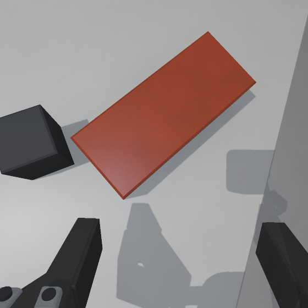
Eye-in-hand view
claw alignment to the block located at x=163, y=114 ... left by 0.3 inches, up by 1.8 inches
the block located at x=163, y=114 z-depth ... 6.3 inches
